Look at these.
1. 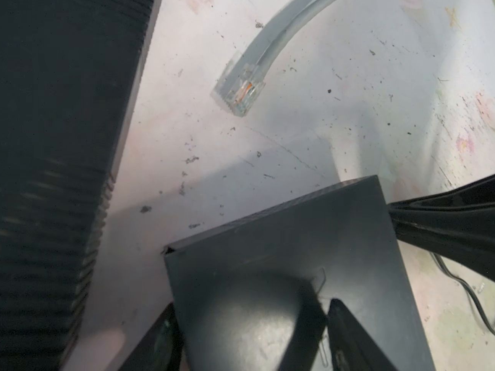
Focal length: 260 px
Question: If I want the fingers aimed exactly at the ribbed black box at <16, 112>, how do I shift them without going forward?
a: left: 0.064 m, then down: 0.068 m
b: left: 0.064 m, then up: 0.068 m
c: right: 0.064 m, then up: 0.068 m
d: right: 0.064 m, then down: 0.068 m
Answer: b

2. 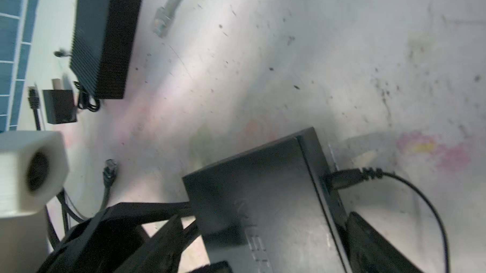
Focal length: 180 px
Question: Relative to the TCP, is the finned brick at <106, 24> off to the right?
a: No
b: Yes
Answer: a

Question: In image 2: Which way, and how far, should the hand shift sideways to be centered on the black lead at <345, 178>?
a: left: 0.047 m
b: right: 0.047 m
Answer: b

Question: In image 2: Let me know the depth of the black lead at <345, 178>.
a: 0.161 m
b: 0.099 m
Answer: b

